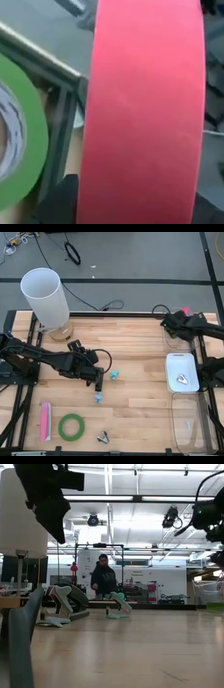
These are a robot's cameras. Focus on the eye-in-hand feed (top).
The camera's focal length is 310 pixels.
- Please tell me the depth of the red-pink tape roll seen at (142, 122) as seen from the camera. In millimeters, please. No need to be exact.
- ~69 mm
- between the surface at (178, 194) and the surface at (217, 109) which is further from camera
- The surface at (217, 109)
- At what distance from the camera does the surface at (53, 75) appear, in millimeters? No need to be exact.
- ~272 mm
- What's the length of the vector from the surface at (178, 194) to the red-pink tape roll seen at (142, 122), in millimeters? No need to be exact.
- ~18 mm
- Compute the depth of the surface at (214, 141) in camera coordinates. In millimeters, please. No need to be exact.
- ~2326 mm
